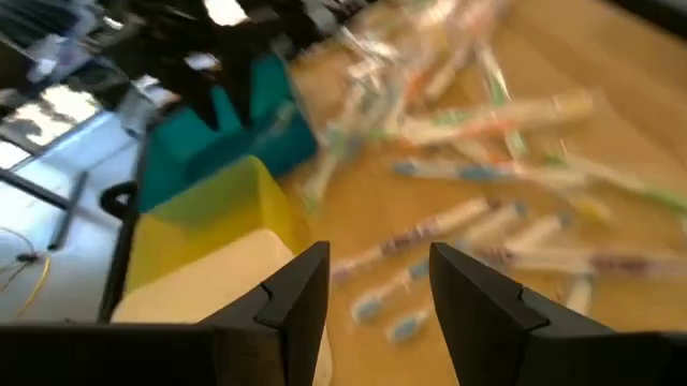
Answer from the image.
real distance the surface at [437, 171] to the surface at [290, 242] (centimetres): 17.6
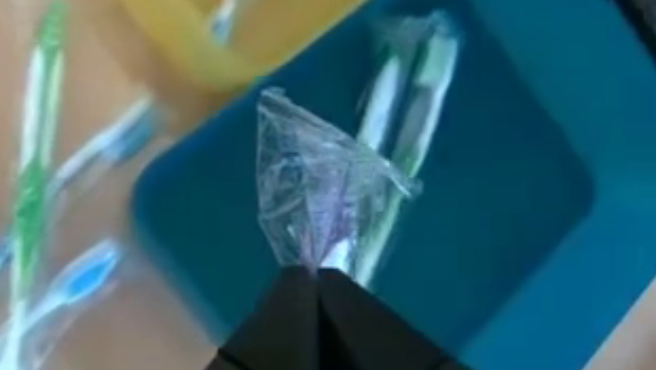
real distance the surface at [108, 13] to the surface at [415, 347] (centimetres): 27.5
